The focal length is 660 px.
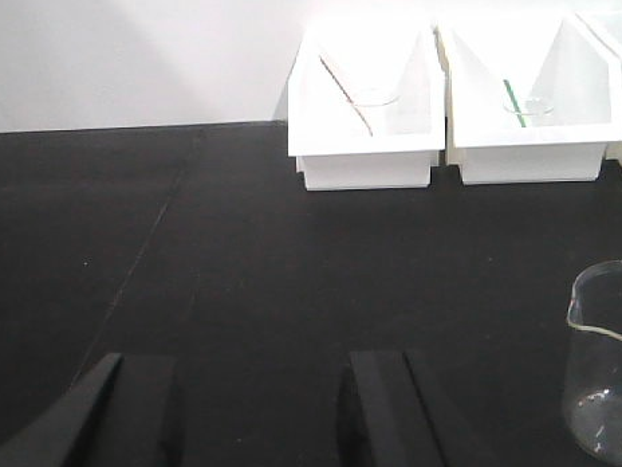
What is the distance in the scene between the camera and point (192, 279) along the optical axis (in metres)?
0.556

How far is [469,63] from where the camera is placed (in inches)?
31.12

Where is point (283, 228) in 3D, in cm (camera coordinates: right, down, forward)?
(-2.6, -0.5, 62.3)

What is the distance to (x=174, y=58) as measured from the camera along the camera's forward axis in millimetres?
833

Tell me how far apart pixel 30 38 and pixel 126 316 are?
1.609ft

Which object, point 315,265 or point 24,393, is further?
point 315,265

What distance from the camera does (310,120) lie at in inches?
26.79

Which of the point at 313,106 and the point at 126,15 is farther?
the point at 126,15

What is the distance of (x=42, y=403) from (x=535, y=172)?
490mm

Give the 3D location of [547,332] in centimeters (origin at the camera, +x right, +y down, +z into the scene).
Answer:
(16.2, 6.8, 47.3)

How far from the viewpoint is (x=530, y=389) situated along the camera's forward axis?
0.427 meters

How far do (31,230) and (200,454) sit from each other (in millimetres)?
363

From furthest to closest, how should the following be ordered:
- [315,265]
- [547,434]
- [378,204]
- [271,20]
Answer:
[271,20], [378,204], [315,265], [547,434]

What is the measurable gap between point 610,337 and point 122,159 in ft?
1.990

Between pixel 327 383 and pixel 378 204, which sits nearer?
pixel 327 383

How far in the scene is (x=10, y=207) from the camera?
701mm

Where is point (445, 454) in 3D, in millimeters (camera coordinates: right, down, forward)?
(18, 29, 90)

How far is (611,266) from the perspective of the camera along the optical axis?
0.366 m

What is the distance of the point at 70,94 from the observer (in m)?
0.858

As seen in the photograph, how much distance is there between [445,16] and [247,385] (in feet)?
1.788

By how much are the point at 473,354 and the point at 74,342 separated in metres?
0.288

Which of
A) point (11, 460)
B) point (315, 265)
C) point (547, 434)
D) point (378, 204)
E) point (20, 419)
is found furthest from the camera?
point (378, 204)

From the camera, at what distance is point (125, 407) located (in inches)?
3.93
